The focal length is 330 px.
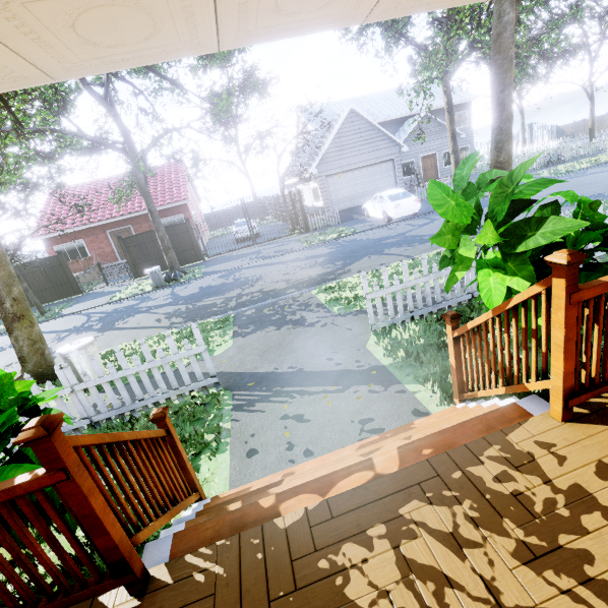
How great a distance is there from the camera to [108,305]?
49.0 ft

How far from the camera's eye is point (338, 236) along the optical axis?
56.5 feet

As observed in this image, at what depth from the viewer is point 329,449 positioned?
349cm

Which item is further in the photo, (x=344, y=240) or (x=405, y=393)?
(x=344, y=240)

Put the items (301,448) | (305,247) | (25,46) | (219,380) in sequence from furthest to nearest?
(305,247) → (219,380) → (301,448) → (25,46)

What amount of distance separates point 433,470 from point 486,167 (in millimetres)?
36876

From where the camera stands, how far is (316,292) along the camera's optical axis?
30.4 feet

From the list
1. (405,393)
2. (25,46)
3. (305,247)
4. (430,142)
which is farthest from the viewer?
(430,142)

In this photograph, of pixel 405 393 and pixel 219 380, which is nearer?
pixel 405 393

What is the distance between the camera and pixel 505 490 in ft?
6.10

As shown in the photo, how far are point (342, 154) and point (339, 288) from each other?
51.0 ft

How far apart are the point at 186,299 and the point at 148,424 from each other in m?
8.06

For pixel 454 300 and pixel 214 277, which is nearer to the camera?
pixel 454 300

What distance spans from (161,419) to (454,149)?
20482 millimetres

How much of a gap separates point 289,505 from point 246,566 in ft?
1.38

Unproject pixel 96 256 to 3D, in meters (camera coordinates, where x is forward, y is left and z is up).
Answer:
(21.63, 13.67, 3.13)

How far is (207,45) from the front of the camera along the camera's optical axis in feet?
6.57

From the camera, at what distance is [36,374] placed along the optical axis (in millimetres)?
7555

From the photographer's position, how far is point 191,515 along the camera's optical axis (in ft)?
8.67

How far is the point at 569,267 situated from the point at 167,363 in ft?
16.5

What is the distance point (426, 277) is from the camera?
558 centimetres

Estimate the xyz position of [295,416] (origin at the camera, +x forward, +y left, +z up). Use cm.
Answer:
(418, 11, -144)

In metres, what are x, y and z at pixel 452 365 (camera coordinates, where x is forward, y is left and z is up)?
(3.36, -1.55, -0.64)
